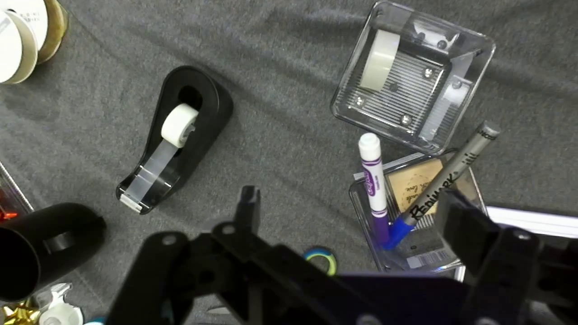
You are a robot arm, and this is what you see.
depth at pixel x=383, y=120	35.0 centimetres
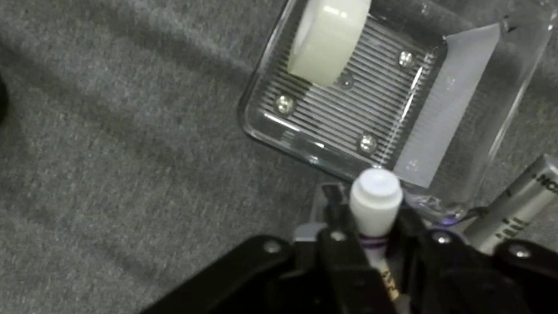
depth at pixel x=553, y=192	16.5 centimetres
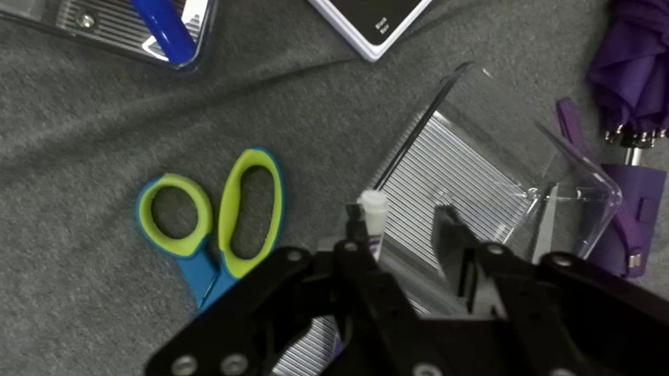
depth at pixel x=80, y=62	21.1 centimetres
